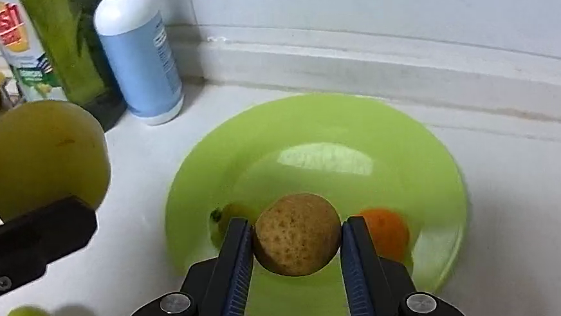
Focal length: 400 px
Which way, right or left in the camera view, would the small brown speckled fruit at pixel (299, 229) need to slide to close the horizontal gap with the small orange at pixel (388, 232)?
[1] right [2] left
1
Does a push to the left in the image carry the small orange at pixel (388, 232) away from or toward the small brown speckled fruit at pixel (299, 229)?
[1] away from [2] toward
2
